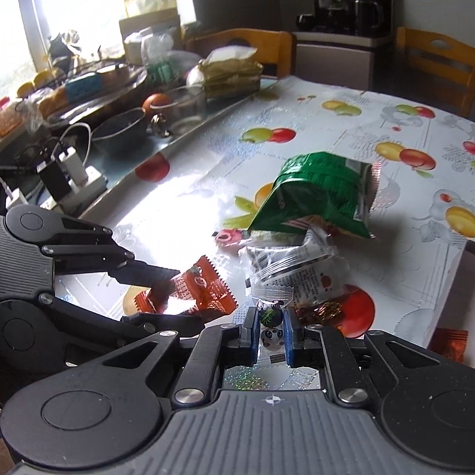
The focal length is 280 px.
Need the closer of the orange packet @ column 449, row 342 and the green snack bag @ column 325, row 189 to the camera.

The orange packet is in front.

